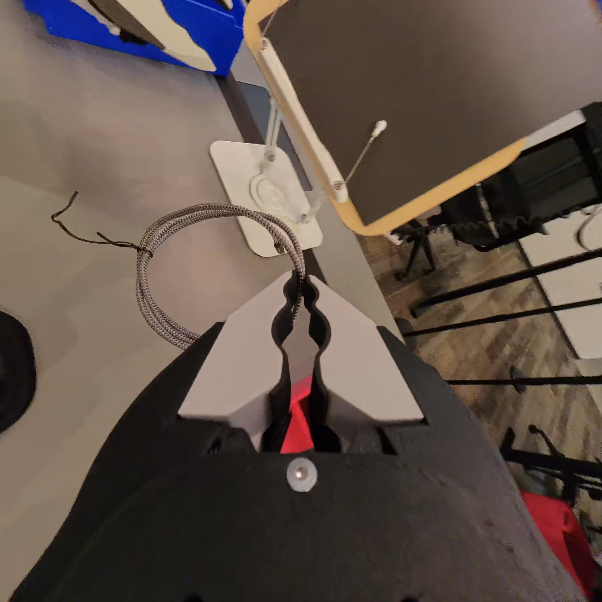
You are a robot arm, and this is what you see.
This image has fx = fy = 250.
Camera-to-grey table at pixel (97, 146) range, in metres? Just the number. 0.342
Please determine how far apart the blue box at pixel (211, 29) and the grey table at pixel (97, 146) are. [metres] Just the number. 0.276
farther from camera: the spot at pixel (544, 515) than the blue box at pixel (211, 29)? yes
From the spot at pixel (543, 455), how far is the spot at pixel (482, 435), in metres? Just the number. 2.569
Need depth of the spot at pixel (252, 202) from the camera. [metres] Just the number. 0.447
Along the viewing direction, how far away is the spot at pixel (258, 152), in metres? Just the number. 0.488
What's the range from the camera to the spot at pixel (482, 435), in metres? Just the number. 0.061
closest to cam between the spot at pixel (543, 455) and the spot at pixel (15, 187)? spot at pixel (15, 187)
